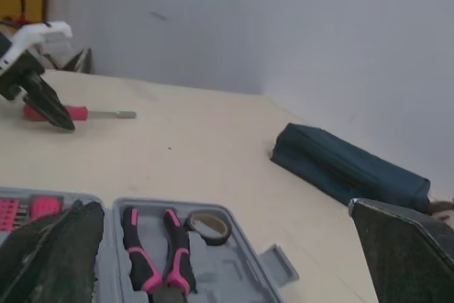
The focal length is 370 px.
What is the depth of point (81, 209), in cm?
8.9
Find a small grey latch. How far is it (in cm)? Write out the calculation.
Location: (275, 261)
Edges: (269, 272), (288, 260)
Size in the image = sqrt((288 - 269)^2 + (272 - 260)^2) = 22 px
Physical size ≈ 1.9 cm
Distance from the camera = focal length * physical size / size in the image = 370 * 1.9 / 22 = 32.0 cm
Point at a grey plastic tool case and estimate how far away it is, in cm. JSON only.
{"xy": [235, 278], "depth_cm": 30.3}
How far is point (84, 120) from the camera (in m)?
0.519
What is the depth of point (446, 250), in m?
0.066
